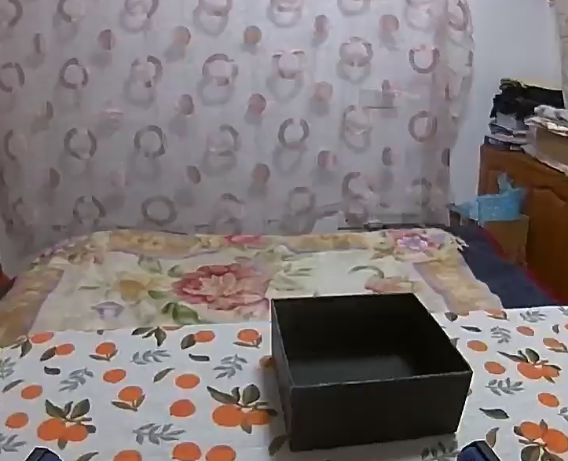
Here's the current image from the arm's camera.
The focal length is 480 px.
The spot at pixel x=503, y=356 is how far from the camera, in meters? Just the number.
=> 0.424
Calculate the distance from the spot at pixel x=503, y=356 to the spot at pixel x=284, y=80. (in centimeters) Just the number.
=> 190.9
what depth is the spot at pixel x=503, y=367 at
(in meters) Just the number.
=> 0.406
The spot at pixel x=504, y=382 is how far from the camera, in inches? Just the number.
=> 15.1
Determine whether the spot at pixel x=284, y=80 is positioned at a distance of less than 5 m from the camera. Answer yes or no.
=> Yes
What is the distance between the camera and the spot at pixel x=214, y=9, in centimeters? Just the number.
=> 200.3
